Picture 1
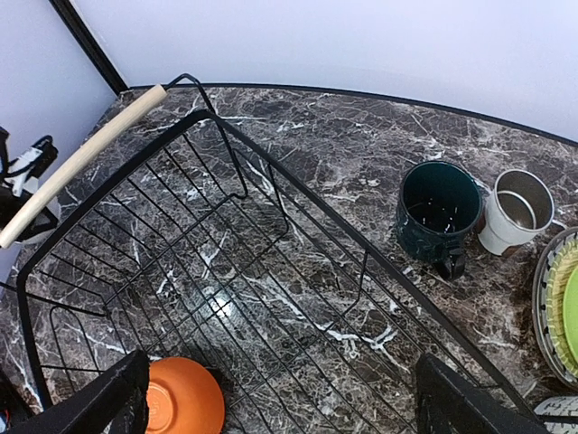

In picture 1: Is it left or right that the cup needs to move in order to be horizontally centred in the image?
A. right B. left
B
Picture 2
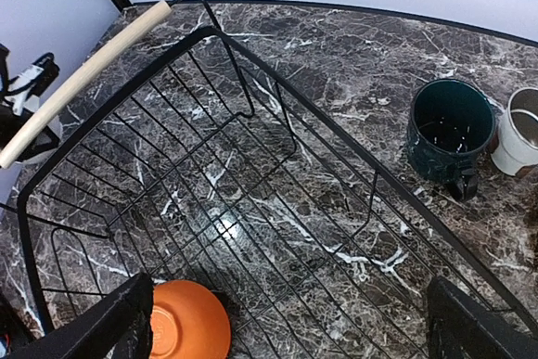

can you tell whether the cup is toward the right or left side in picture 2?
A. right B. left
A
